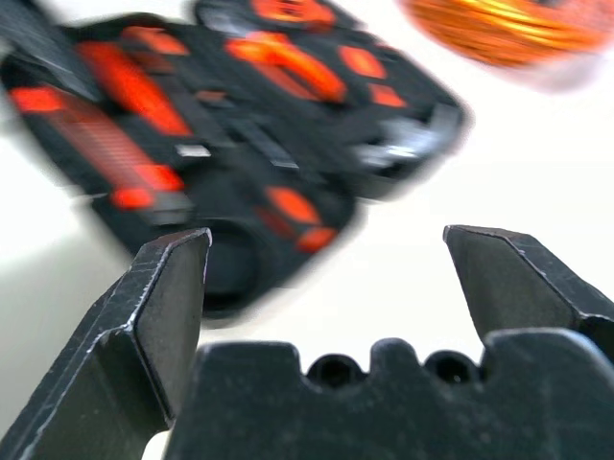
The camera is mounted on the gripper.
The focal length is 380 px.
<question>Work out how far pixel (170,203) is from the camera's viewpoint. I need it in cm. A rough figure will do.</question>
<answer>23</answer>
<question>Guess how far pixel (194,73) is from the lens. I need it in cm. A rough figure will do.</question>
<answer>28</answer>
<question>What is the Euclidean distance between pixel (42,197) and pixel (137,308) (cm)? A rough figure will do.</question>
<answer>22</answer>
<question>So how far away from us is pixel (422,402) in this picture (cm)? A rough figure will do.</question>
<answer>5</answer>
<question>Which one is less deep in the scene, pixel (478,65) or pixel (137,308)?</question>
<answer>pixel (137,308)</answer>
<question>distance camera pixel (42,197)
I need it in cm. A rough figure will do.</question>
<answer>23</answer>
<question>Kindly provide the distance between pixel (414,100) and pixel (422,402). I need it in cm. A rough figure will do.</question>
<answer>30</answer>
